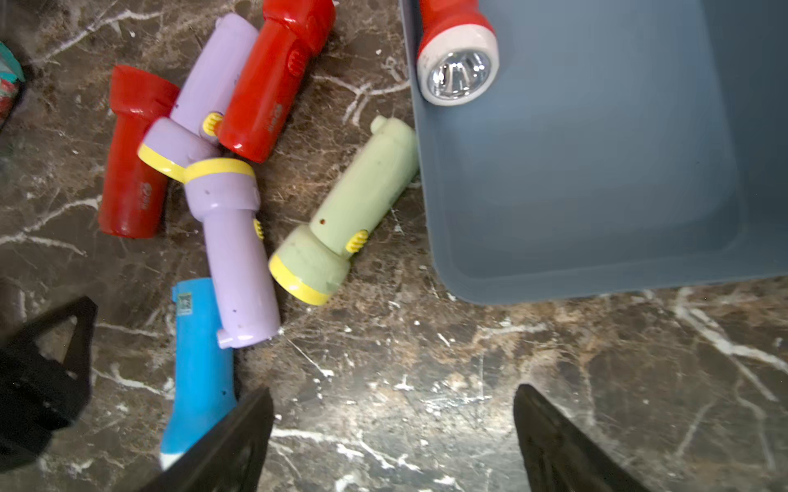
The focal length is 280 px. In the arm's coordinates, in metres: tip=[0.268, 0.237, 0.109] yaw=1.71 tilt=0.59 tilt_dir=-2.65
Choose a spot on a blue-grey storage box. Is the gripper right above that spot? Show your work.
Blue-grey storage box: at (596, 179)
Spot straight below the gripper: (426, 335)
Offset right in the image ≈ 0.107 m
Offset up in the image ≈ 0.096 m
Image right, in the arm's axes = (cos(yaw), sin(yaw)) = (cos(1.71), sin(1.71)) = (-0.139, 0.990)
Image up, in the arm's axes = (-sin(yaw), cos(yaw)) = (-0.990, -0.139)
Move = offset right × image right + offset up × image up = 0.107 × (-0.139, 0.990) + 0.096 × (-0.990, -0.139) = (-0.110, 0.093) m
New position = tip + move = (0.268, 0.237) + (-0.110, 0.093) = (0.158, 0.330) m
Distance to move = √((-0.110)² + 0.093²) = 0.144 m
Lined up (within 0.02 m)? 0.144 ≥ 0.02, so no
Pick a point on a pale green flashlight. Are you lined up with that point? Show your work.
Pale green flashlight: at (349, 217)
Spot straight below the gripper: (426, 335)
Offset right in the image ≈ -0.043 m
Offset up in the image ≈ 0.072 m
Image right, in the arm's axes = (cos(yaw), sin(yaw)) = (cos(1.71), sin(1.71)) = (-0.139, 0.990)
Image up, in the arm's axes = (-sin(yaw), cos(yaw)) = (-0.990, -0.139)
Move = offset right × image right + offset up × image up = -0.043 × (-0.139, 0.990) + 0.072 × (-0.990, -0.139) = (-0.065, -0.053) m
New position = tip + move = (0.268, 0.237) + (-0.065, -0.053) = (0.203, 0.184) m
Distance to move = √((-0.065)² + (-0.053)²) = 0.084 m
Lined up (within 0.02 m)? 0.084 ≥ 0.02, so no
